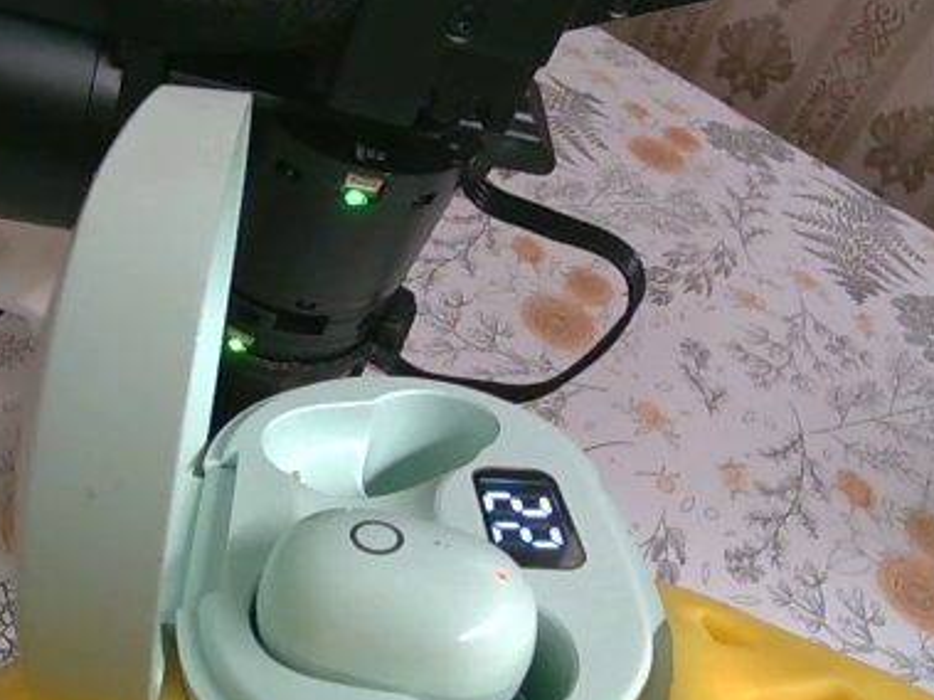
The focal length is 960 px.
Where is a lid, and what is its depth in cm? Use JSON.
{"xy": [136, 417], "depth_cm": 5.8}
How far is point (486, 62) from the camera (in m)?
0.16
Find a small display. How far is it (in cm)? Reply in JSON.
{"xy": [531, 523], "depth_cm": 8.6}
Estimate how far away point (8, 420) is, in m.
0.36
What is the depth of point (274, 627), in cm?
6.9
